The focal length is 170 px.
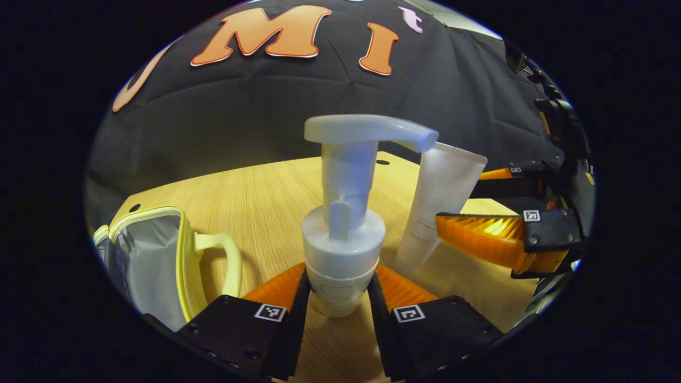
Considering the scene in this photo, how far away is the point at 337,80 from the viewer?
0.425 metres

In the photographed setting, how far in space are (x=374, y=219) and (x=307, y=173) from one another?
390 millimetres

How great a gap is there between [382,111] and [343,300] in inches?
26.76

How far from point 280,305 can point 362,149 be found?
0.333 feet

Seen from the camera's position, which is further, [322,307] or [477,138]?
[477,138]

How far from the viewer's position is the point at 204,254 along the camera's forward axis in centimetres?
17.7

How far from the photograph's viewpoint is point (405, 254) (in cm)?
17.8

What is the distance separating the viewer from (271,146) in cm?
49.8

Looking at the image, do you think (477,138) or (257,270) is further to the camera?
(477,138)

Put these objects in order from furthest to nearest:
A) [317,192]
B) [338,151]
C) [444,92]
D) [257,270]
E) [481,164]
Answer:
[444,92]
[317,192]
[257,270]
[481,164]
[338,151]

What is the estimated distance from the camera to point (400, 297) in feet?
0.268

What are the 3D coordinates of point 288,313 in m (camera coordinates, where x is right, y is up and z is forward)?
(-0.027, -0.071, 0.066)

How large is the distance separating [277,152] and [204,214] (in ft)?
1.135

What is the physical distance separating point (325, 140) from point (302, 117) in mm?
517

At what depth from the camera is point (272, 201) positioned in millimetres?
313

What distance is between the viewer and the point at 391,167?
0.544 m

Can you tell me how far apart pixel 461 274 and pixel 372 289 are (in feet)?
0.597

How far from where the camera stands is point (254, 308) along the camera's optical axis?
0.198 ft

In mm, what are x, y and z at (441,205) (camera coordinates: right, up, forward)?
(89, -10, 130)

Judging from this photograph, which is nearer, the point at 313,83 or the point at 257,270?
the point at 257,270

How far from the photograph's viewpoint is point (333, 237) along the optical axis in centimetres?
8.2

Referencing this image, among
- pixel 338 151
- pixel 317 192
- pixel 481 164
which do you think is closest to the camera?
pixel 338 151

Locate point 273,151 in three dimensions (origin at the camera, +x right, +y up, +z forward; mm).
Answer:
(-220, 164, 515)
